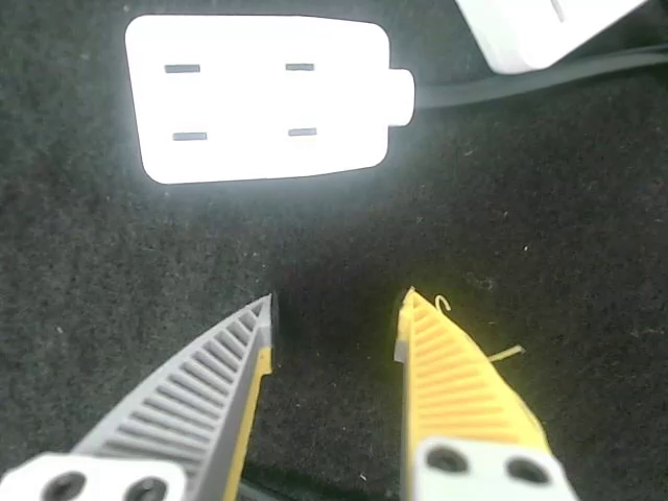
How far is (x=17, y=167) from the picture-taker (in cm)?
10.8

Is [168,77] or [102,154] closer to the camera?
[168,77]

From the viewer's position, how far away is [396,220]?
0.118 m

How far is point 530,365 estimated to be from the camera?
0.133 metres

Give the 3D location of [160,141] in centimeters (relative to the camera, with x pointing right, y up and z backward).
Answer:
(-3.0, 1.9, -8.8)

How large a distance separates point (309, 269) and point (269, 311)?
1.5 centimetres

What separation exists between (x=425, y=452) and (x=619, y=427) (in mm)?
103

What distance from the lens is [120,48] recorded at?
4.02 inches

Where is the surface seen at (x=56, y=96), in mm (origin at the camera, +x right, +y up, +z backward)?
(-58, 32, -104)

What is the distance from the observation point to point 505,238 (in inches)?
4.77

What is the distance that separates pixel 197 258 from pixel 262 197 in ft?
0.073

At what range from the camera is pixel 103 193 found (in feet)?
0.364

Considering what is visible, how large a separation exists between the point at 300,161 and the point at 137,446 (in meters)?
0.058

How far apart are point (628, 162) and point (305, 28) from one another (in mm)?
87

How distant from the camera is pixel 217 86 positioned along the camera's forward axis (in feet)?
0.284

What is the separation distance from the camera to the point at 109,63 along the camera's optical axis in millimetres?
103

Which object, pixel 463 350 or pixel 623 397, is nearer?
pixel 463 350

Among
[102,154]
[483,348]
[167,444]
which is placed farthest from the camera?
[483,348]

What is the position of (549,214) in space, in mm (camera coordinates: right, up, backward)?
(57, 7, -120)

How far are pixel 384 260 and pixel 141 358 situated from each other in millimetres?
68

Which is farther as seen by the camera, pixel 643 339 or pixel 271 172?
pixel 643 339

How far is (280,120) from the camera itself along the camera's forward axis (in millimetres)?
90

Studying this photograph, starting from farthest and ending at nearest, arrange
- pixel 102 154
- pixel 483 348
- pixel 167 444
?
pixel 483 348 > pixel 102 154 > pixel 167 444
